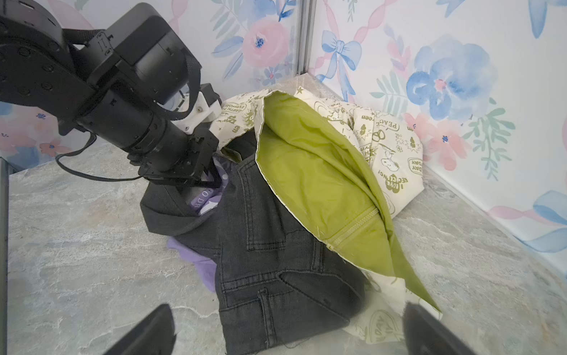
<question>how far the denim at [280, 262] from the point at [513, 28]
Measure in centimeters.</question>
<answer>Somewhere around 45.7 centimeters.</answer>
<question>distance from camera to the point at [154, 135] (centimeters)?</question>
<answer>The camera is 26.9 centimeters from the point at [154, 135].</answer>
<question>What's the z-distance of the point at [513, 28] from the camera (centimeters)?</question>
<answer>34.5 centimeters from the camera.</answer>
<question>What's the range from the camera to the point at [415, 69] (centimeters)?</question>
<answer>About 48.2 centimeters.</answer>
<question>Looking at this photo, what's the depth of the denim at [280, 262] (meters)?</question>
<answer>It's roughly 0.311 meters from the lens.</answer>
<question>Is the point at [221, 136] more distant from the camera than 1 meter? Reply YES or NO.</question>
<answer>NO</answer>
